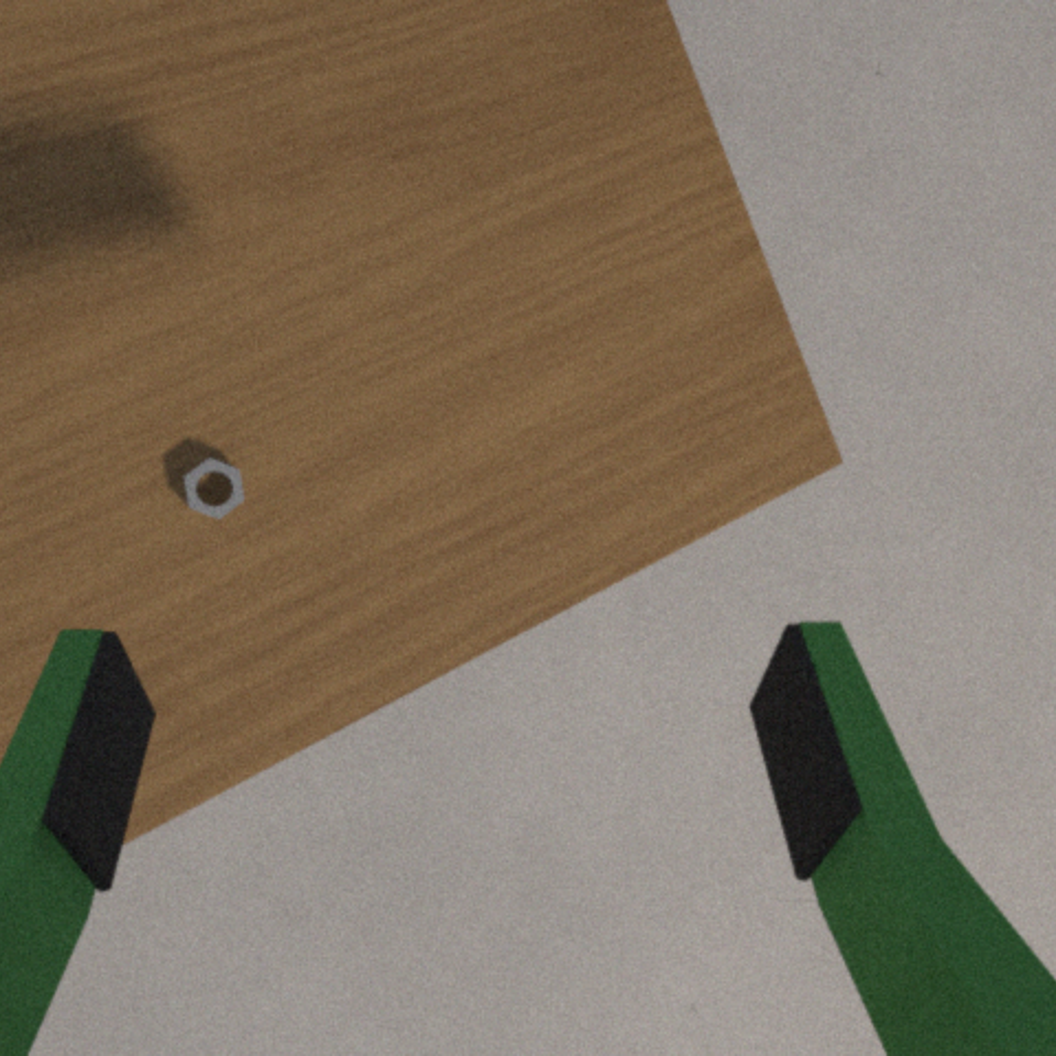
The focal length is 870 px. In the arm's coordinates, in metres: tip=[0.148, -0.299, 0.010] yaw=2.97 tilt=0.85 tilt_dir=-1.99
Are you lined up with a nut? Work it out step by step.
Nut: pixel (205, 469)
Where the gripper would land if lowered straight down: (339, 600)
Error right in the image ≈ -0.032 m
Error up in the image ≈ 0.033 m
Image right, in the arm's axes = (cos(yaw), sin(yaw)) = (cos(2.97), sin(2.97)) = (-0.985, 0.171)
Image up, in the arm's axes = (-sin(yaw), cos(yaw)) = (-0.171, -0.985)
Move = error right × image right + error up × image up = -0.032 × (-0.985, 0.171) + 0.033 × (-0.171, -0.985) = (0.026, -0.038) m
Target = tip + move = (0.148, -0.299) + (0.026, -0.038) = (0.174, -0.337) m
Distance to move = √(0.026² + (-0.038)²) = 0.046 m
Lined up (within 0.02 m)? 0.046 ≥ 0.02, so no
